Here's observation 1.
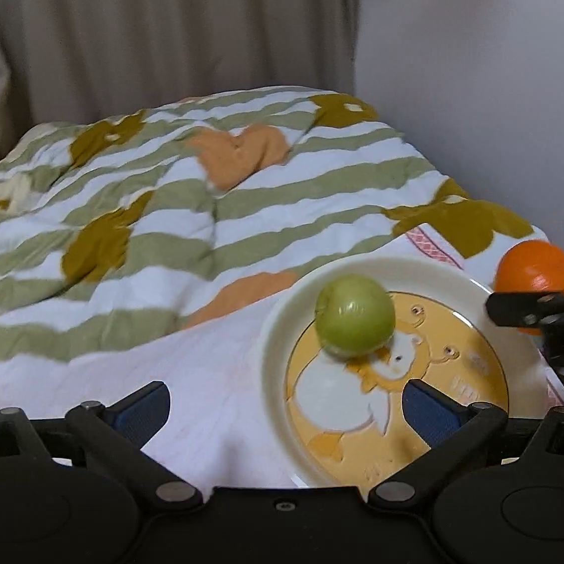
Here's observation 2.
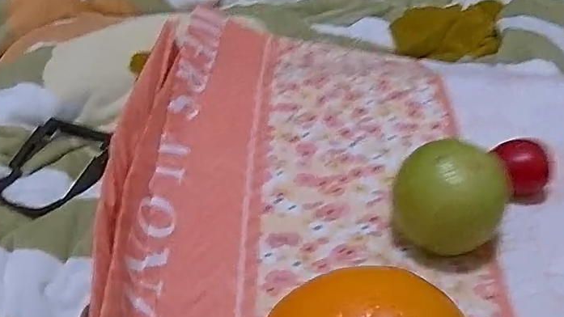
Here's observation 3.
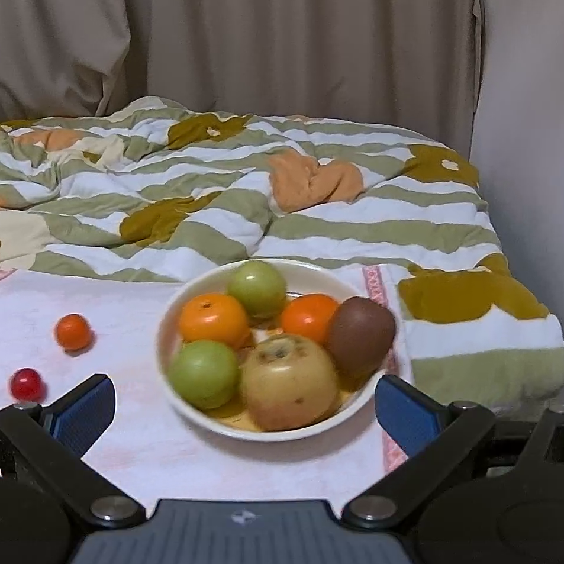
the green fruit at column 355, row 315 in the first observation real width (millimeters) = 54
